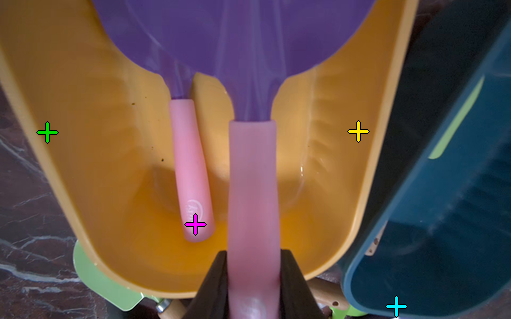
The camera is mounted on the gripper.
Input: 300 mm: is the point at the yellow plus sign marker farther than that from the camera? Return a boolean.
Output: False
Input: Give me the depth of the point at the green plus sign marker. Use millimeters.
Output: 79
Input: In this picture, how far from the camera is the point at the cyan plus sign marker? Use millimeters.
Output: 163
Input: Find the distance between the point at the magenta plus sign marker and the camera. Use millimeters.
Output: 137
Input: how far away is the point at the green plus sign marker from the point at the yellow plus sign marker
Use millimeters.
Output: 154
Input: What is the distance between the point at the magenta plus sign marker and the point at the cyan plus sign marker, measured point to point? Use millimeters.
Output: 192
